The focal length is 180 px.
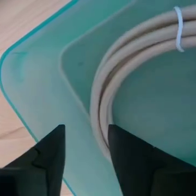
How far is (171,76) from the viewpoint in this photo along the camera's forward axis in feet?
0.407

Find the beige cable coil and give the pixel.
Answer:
(133, 71)

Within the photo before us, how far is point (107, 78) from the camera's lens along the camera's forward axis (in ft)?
0.379

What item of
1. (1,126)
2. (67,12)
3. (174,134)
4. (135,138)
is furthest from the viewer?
(1,126)

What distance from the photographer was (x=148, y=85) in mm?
128

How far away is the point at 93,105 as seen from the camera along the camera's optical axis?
0.405 ft

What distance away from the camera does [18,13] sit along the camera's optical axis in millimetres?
134

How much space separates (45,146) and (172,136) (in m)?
0.105

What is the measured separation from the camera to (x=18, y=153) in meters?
0.196

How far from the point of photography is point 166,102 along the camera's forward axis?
13.2cm

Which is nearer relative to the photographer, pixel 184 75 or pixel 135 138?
pixel 135 138

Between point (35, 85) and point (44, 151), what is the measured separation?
0.082 m

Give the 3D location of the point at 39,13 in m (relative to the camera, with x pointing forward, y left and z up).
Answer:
(0.131, 0.045, 0.066)

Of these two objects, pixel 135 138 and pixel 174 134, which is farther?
pixel 174 134

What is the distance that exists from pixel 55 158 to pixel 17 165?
0.018 meters

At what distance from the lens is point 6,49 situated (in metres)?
0.147

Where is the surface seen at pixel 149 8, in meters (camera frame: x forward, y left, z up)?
(0.118, -0.032, 0.057)

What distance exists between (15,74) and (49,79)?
0.030 metres
